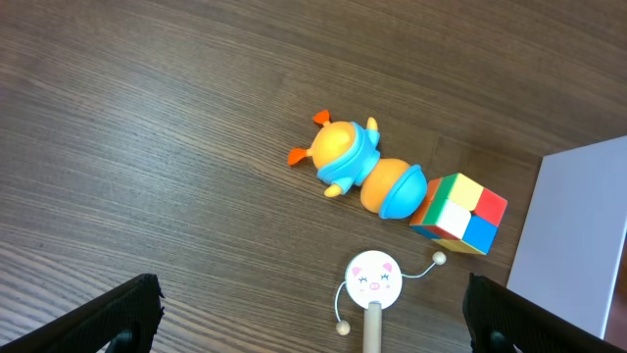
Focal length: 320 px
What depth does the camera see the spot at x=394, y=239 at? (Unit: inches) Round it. 12 inches
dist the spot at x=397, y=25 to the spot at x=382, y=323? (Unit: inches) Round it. 12 inches
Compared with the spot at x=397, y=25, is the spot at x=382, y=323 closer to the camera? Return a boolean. true
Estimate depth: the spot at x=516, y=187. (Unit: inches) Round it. 13 inches
